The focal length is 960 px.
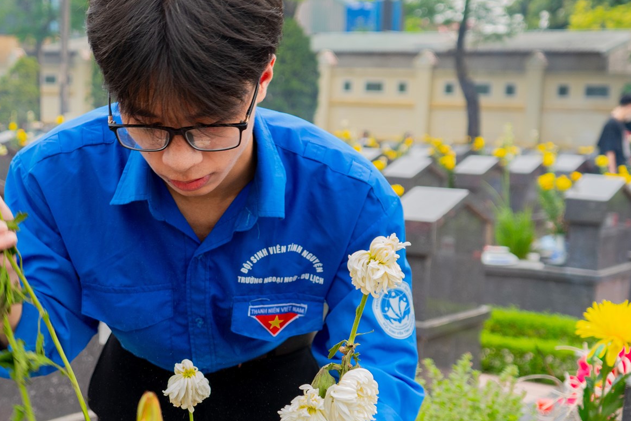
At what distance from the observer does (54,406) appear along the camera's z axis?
329 cm

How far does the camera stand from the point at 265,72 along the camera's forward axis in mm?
1423

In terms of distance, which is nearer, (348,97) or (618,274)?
(618,274)

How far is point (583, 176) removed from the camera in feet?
25.8

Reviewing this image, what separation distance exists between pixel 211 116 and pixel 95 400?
0.94 meters

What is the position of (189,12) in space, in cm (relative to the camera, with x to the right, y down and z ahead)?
(-16, -25, 124)

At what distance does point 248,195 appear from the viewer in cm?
168

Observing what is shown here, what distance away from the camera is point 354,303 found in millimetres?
1551

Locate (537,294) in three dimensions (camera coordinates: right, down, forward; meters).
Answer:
(1.72, 0.66, 7.65)

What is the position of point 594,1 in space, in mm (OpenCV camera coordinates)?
(7428, -5576, 26833)

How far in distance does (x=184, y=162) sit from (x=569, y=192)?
6.43 meters

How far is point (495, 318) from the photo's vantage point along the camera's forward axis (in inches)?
280

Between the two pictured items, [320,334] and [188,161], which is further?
[320,334]

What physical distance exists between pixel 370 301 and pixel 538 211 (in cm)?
969

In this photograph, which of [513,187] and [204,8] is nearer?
[204,8]

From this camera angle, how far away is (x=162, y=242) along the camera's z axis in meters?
1.71

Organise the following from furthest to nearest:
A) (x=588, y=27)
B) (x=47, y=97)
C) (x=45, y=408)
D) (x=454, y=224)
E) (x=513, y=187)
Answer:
(x=588, y=27) > (x=47, y=97) > (x=513, y=187) > (x=454, y=224) > (x=45, y=408)

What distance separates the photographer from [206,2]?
1252mm

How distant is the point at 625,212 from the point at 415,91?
73.3ft

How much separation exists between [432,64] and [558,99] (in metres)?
3.81

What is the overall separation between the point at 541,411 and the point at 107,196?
1450 millimetres

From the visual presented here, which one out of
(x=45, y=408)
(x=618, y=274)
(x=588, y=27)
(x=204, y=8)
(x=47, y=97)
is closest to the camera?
(x=204, y=8)

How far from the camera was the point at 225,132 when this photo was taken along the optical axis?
133 centimetres
